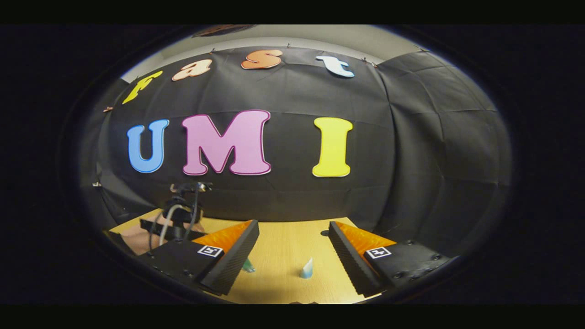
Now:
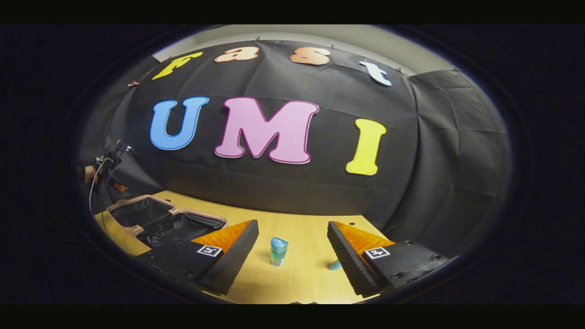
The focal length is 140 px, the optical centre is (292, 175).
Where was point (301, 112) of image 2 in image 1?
[253, 121]
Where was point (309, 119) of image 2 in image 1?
[262, 127]
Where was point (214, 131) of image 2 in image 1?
[179, 152]
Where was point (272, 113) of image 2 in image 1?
[225, 127]
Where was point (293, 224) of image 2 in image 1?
[266, 235]
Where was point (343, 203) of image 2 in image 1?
[318, 208]
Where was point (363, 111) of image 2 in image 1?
[322, 109]
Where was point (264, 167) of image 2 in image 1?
[229, 181]
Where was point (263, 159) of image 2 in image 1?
[226, 173]
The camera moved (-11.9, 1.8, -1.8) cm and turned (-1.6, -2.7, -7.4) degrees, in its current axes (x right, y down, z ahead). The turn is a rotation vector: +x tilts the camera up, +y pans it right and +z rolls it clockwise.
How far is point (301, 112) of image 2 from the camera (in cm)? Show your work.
In image 1: (253, 121)
Lens distortion: too large to triangulate
Depth by eye ≈ 45.9 cm
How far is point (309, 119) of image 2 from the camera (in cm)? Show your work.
In image 1: (262, 127)
Lens distortion: too large to triangulate
Depth by eye ≈ 47.0 cm
